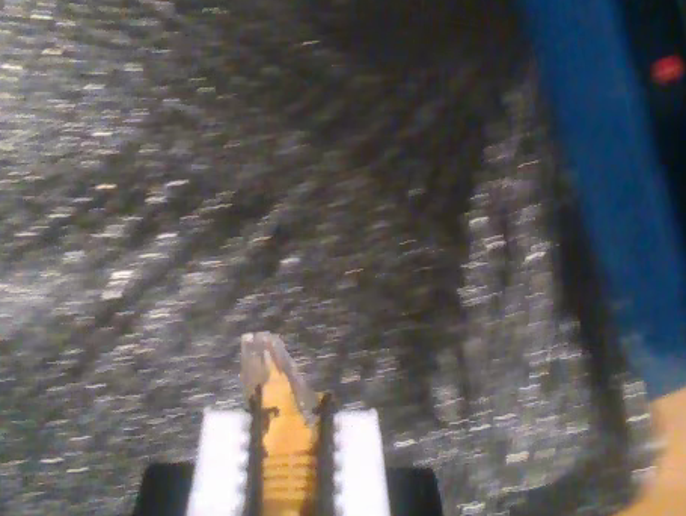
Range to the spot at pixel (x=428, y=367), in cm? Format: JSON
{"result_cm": 35.0}
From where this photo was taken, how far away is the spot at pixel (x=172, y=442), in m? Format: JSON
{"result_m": 0.228}
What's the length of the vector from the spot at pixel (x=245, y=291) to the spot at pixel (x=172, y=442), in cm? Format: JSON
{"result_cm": 10.3}
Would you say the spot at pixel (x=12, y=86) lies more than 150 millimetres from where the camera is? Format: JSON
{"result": true}
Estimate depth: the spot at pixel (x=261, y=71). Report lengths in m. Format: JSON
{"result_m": 0.332}
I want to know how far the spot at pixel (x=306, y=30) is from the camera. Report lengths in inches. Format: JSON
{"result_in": 13.4}
